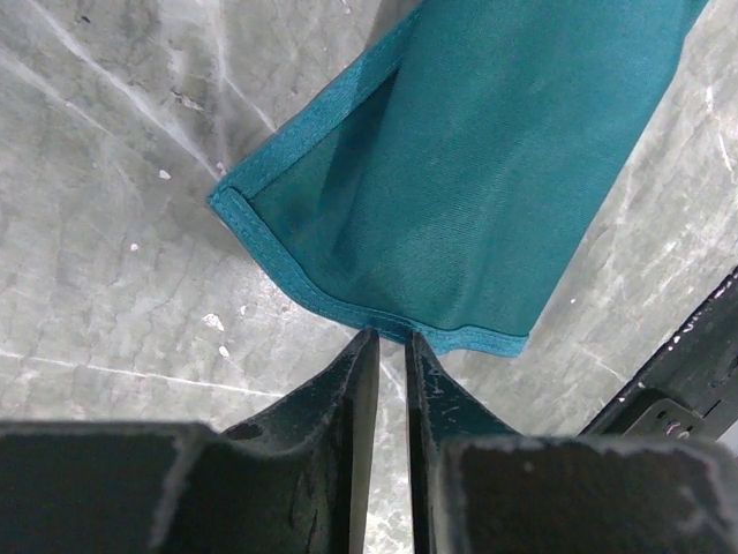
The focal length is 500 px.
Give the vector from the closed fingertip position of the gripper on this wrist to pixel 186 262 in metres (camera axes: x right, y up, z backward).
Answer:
(-0.060, 0.023, -0.002)

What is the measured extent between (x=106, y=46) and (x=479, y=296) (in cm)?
11.7

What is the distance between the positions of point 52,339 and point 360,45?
121mm

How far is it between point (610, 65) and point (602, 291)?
4.53 inches

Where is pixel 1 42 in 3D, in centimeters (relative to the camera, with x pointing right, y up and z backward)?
(-7.9, 5.1, -11.4)

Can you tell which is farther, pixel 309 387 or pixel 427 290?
pixel 427 290

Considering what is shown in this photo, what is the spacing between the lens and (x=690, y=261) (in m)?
0.222

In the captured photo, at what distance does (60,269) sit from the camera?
142mm

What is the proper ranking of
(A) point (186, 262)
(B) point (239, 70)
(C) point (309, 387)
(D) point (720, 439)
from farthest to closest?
(D) point (720, 439) → (A) point (186, 262) → (B) point (239, 70) → (C) point (309, 387)

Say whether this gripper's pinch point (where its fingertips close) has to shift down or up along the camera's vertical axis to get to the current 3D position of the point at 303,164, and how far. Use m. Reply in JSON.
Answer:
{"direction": "up", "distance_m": 0.050}

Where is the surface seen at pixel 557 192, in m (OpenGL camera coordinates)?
(0.056, 0.025, -0.144)

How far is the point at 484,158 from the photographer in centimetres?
13.0

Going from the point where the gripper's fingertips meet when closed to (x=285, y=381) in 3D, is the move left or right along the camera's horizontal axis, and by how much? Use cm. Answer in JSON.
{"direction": "left", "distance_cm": 3.7}

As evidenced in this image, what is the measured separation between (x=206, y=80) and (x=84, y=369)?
0.314 ft

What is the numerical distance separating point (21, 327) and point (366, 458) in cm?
10.5

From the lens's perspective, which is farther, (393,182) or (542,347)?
(542,347)

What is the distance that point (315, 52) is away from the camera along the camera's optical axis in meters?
0.132

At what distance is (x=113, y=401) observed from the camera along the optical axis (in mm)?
168

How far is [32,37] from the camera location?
115mm

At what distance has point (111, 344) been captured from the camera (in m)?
0.157

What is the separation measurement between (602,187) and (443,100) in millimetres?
61

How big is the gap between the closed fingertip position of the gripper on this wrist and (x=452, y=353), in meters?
0.064

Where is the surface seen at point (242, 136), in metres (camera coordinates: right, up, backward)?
(-0.034, 0.038, -0.137)

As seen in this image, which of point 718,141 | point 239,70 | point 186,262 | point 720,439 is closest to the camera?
point 239,70

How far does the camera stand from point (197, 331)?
0.538 ft

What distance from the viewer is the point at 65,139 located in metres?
0.126

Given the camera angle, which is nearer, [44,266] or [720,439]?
[44,266]
